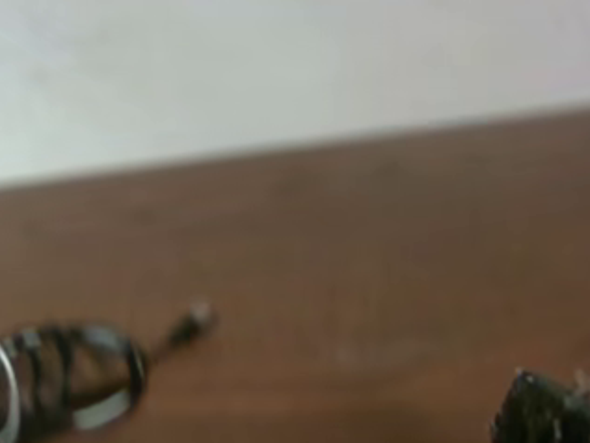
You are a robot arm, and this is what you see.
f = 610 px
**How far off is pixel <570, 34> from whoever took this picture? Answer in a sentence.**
The camera is 59.2 cm from pixel <570, 34>.

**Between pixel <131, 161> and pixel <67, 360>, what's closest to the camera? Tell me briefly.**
Closer: pixel <67, 360>

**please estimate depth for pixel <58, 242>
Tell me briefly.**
Estimated at 50.3 cm.

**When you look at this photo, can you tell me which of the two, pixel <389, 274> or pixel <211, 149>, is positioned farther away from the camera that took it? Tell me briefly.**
Probably pixel <211, 149>.

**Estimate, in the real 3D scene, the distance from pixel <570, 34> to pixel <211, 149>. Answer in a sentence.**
My estimate is 34.4 cm.

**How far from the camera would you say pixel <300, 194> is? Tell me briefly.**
54.0 cm.

